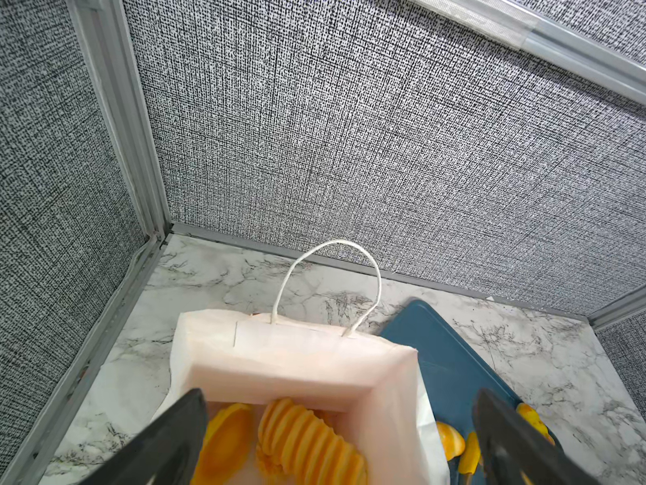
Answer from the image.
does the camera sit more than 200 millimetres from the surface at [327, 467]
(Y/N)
Y
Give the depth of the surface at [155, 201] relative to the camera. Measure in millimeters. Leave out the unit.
509
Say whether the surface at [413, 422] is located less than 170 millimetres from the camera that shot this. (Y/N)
N
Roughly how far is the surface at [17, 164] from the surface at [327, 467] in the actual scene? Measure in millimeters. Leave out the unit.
452
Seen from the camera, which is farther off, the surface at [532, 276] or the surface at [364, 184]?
surface at [532, 276]
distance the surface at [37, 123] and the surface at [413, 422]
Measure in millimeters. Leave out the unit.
483
